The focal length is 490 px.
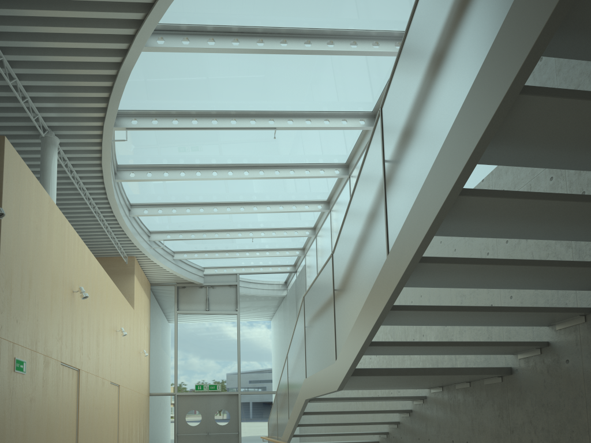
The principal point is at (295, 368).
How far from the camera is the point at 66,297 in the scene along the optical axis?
697 cm

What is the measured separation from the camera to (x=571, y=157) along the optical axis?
224 cm

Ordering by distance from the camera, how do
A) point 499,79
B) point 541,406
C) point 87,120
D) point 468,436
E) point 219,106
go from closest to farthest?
1. point 499,79
2. point 541,406
3. point 468,436
4. point 87,120
5. point 219,106

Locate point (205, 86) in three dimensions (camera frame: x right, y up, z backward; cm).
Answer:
(-128, 401, -697)

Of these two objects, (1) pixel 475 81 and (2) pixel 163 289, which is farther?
(2) pixel 163 289

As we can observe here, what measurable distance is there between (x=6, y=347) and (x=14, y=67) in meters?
3.30

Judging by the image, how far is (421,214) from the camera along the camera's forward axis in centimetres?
245

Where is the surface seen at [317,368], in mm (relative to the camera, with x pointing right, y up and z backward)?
(228, -1, -5171)

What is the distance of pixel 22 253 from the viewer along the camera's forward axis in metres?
5.41

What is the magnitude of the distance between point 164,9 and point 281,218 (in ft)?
24.3

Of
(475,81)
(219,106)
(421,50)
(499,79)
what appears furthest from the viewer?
(219,106)

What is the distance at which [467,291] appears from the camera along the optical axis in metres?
5.11

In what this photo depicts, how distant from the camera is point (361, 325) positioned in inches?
138

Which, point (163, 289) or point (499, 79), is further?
point (163, 289)

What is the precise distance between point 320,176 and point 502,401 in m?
6.72

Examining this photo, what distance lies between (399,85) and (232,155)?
681cm

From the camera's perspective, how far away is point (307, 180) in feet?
33.7

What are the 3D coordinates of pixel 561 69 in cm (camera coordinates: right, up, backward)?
(201, 225, -369)

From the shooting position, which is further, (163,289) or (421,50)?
(163,289)

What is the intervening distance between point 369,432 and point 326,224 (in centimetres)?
629

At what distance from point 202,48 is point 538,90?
540cm

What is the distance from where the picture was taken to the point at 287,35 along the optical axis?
6.12 meters

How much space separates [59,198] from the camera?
8994 millimetres
